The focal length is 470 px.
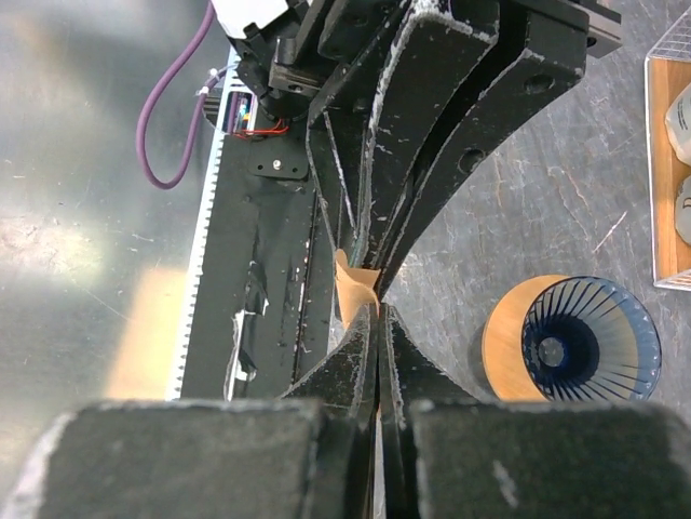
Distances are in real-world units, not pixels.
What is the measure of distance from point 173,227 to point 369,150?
44.6cm

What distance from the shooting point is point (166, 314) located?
512 millimetres

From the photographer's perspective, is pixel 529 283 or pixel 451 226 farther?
pixel 451 226

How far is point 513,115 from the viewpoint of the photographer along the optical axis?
127 mm

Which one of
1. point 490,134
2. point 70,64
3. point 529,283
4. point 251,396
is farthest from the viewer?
point 70,64

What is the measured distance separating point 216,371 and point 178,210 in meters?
0.186

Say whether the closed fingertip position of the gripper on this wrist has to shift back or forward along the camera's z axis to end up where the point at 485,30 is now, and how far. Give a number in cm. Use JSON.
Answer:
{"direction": "back", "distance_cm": 4.5}

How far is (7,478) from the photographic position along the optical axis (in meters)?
0.481

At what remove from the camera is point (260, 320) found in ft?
1.659

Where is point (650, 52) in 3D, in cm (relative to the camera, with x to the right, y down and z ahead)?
(38.4, -26.1, 55.2)

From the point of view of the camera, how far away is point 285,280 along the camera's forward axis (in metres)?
0.516

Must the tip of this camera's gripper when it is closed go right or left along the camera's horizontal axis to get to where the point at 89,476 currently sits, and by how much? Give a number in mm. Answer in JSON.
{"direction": "left", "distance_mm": 28}

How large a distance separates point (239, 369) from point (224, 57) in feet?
1.242

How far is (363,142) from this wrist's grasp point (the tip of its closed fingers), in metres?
0.063

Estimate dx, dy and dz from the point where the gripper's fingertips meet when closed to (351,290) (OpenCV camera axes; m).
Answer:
(-0.008, -0.007, 0.022)

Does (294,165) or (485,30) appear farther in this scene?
(294,165)

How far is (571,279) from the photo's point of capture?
309mm

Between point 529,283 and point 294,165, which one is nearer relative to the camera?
point 529,283

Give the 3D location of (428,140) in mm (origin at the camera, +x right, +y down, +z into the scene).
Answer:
(25, -36, 141)

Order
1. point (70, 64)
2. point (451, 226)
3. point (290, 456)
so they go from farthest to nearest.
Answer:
point (70, 64)
point (451, 226)
point (290, 456)

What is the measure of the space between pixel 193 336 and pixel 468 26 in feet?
1.514

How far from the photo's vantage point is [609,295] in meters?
0.314

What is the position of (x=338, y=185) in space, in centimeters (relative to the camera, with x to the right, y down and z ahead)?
(-0.2, -2.9, 18.6)

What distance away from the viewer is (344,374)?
91 mm

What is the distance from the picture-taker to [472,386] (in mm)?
480

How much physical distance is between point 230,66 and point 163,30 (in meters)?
0.103

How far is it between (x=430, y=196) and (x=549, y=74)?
0.169ft
